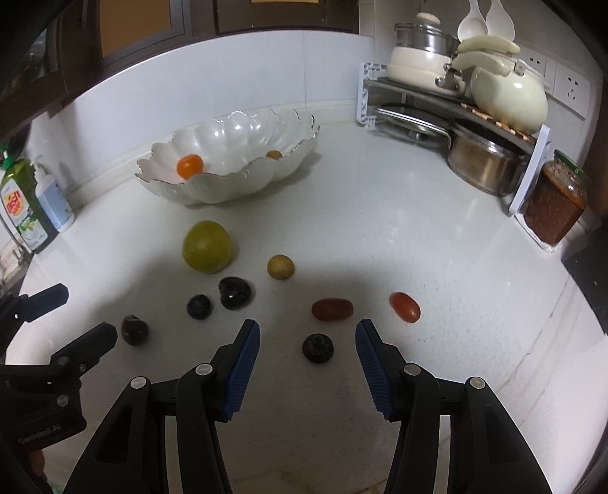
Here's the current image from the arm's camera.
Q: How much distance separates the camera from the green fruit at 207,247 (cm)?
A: Approximately 18 cm
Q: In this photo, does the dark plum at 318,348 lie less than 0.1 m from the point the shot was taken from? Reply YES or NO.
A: NO
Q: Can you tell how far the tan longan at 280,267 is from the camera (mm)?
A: Approximately 193 mm
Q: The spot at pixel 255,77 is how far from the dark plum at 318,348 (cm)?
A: Approximately 49 cm
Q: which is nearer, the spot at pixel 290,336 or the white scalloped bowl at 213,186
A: The spot at pixel 290,336
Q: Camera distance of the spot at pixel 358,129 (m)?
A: Approximately 0.47 m
